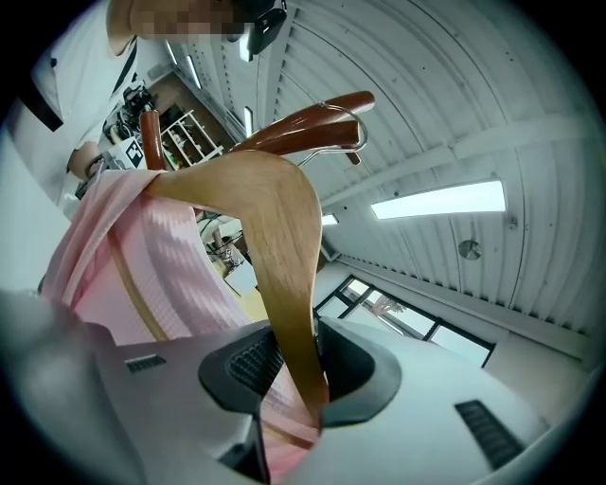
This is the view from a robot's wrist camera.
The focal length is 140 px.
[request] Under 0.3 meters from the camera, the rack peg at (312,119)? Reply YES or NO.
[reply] YES
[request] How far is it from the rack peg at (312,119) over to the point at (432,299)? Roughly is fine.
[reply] 2.8 meters or so.
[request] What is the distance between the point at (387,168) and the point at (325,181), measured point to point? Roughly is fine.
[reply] Best guess: 1.3 meters.
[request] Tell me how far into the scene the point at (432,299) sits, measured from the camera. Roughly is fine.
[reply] About 1.7 meters.
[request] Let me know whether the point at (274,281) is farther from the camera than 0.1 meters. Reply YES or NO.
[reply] NO
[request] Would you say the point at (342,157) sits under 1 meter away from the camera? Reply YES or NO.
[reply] NO
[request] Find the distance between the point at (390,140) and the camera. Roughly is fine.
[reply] Its depth is about 1.1 meters.
